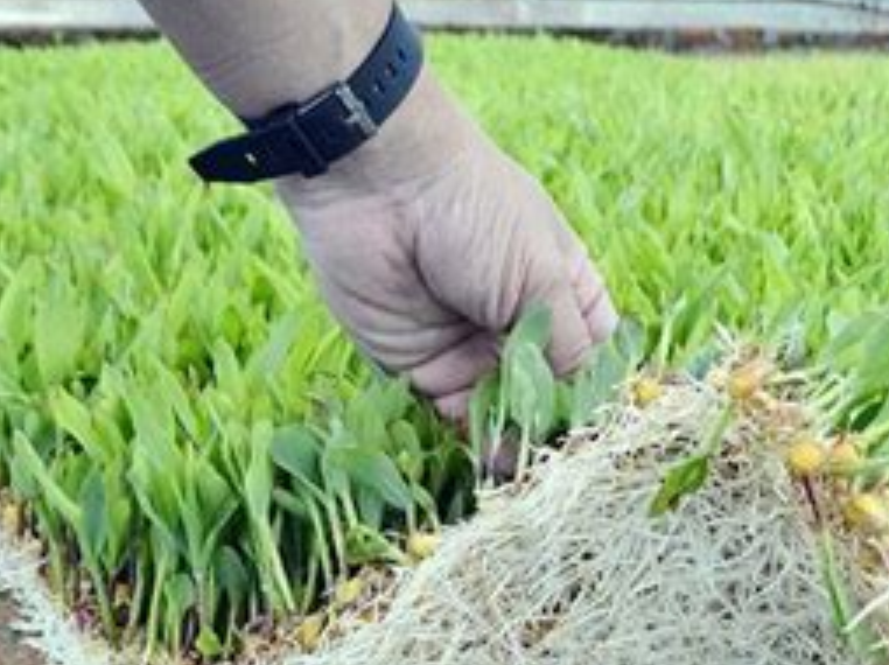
- Estimate how far from the lens the spot at pixel (628, 488) is. [metres] Answer in JSON.
- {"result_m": 0.670}
- For this image, determine the depth of the wristwatch. [metres] Answer in JSON.
- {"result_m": 0.711}
- how far away is the spot at pixel (141, 512) from the camera in this shot
[metres] Answer in JSON.
- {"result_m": 0.767}
